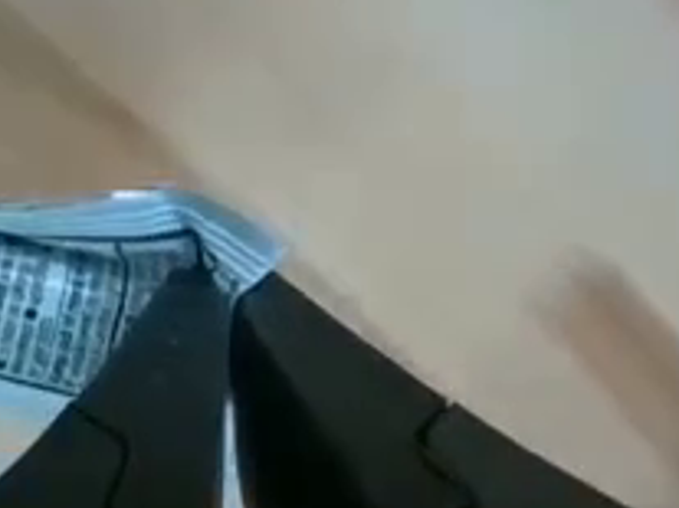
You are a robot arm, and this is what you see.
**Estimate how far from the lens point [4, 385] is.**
I'd say 12.4 cm.

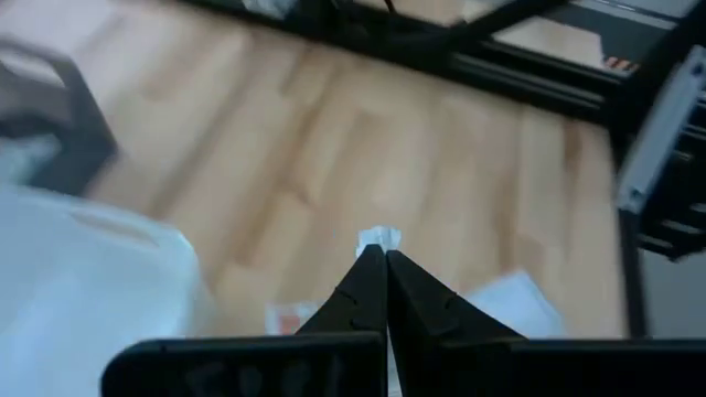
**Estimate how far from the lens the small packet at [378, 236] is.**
I'd say 13.9 cm.

